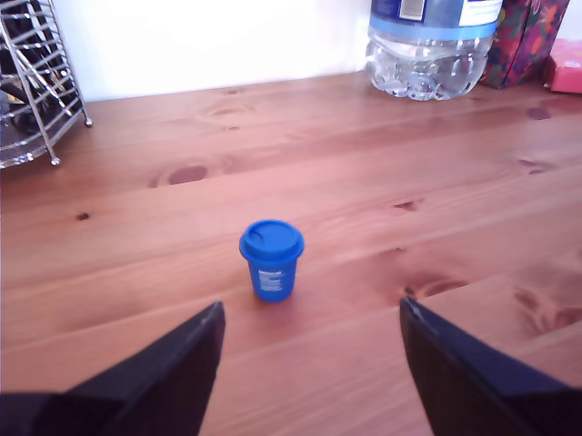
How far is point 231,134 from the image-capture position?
0.441 metres

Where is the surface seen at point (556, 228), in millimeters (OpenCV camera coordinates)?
(196, 5, 308)

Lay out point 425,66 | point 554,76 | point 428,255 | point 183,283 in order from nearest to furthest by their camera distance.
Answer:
point 183,283 < point 428,255 < point 425,66 < point 554,76

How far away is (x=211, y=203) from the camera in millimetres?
334

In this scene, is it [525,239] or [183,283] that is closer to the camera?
[183,283]

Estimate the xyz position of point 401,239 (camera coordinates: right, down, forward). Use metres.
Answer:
(0.078, 0.013, 0.297)

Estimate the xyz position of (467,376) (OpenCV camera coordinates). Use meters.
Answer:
(0.035, 0.032, 0.084)

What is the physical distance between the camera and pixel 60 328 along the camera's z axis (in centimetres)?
23.4

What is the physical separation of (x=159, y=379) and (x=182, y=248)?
213 millimetres

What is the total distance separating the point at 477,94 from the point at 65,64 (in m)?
0.485

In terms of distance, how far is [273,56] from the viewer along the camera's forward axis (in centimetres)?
55.5

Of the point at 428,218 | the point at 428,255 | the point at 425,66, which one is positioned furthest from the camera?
the point at 425,66

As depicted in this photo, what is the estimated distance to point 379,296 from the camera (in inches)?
9.94

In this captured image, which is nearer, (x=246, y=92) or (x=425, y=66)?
(x=425, y=66)

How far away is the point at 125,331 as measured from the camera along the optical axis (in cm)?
23.2

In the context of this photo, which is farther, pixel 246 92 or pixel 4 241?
pixel 246 92

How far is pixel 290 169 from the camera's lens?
381 millimetres

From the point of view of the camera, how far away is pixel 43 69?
38.1 cm

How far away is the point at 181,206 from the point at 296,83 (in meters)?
0.319

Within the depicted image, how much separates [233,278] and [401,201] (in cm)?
15.6

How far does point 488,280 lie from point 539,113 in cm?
32.4

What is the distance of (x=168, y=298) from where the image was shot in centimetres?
25.2

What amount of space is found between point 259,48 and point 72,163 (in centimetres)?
28.3
